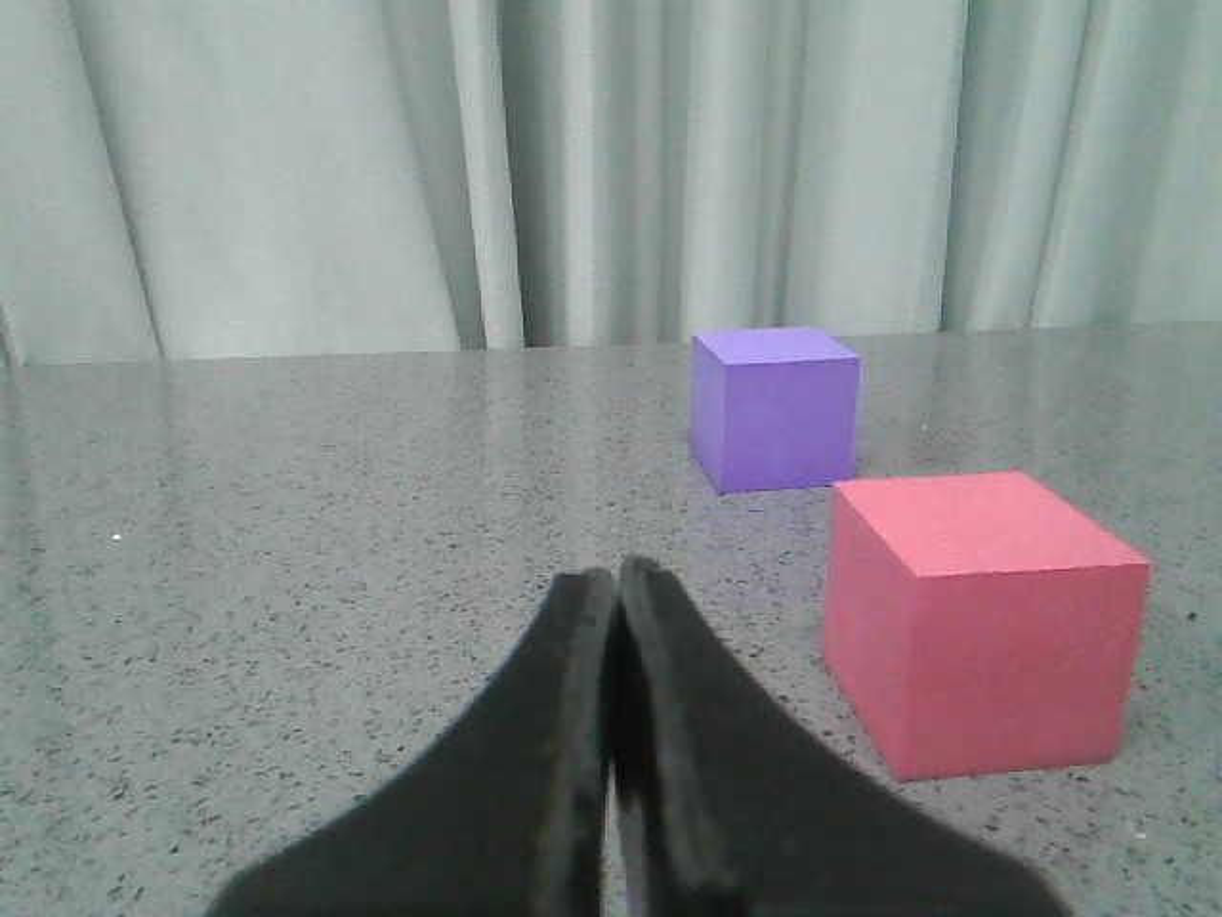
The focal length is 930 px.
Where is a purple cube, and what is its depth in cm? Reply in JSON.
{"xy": [774, 390], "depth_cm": 40.1}
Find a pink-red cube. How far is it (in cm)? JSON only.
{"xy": [982, 619], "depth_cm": 22.8}
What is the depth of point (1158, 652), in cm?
29.4
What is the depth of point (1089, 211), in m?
0.681
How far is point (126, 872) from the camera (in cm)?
21.5
